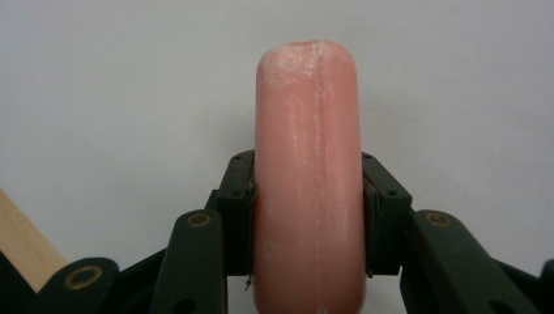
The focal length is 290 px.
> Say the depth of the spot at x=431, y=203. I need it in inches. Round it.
About 5 in.
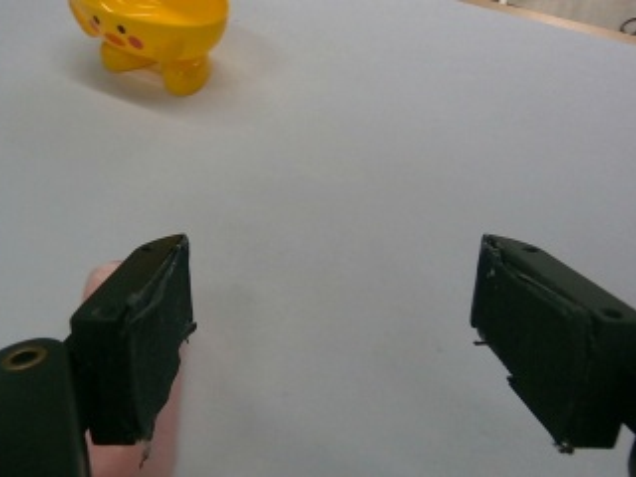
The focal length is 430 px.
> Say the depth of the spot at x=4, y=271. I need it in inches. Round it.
About 8 in.
